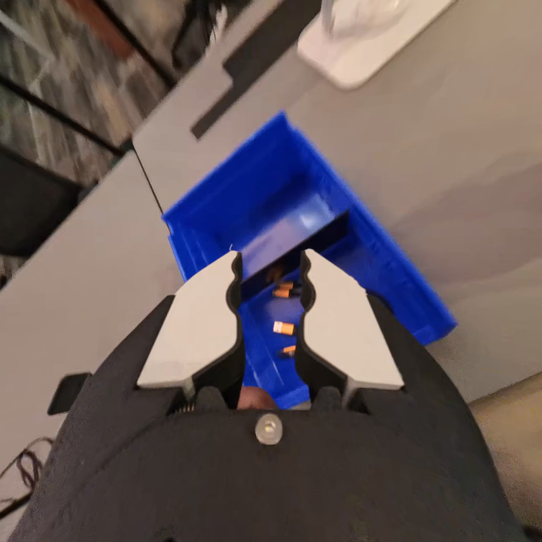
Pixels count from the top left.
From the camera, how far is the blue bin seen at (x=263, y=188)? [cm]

34.9

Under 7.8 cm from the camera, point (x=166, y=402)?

Yes

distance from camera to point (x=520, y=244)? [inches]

9.4

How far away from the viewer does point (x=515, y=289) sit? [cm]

23.5

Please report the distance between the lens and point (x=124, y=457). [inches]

1.8

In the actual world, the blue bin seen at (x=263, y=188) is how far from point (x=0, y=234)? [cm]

109.3

